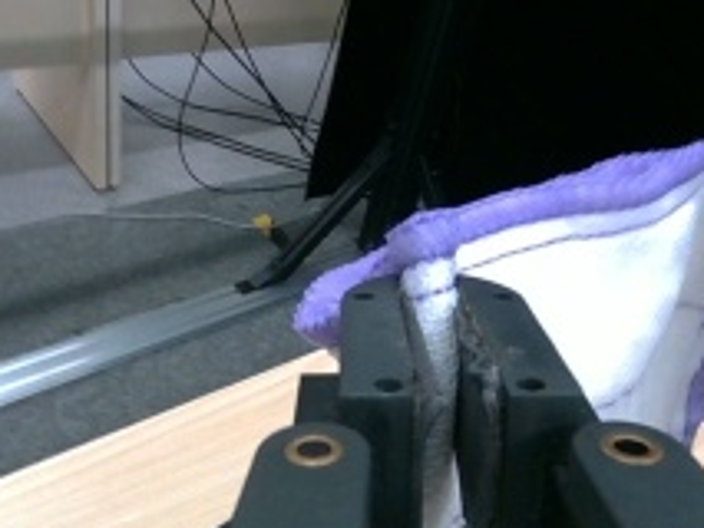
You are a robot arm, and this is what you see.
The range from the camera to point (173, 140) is 76.2 in.
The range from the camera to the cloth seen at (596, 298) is 5.1 in.
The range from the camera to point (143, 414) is 48.5 in.
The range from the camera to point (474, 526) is 3.2 in.
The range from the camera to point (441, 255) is 4.1 in.
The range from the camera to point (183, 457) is 17.7 in.
